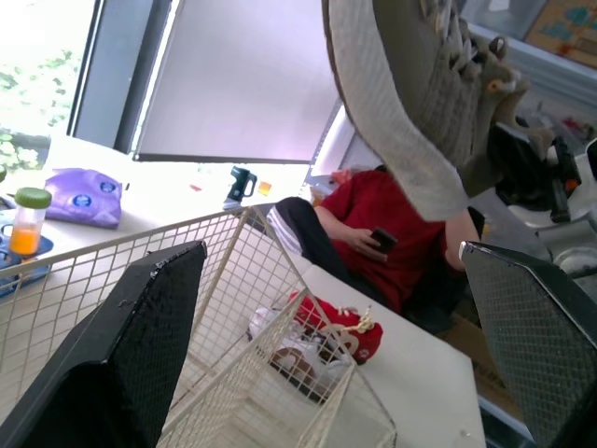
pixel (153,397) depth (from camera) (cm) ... 7.0
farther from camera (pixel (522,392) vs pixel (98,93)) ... pixel (98,93)
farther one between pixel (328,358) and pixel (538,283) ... pixel (328,358)
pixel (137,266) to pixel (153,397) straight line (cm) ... 2.6
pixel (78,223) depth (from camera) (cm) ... 57.0
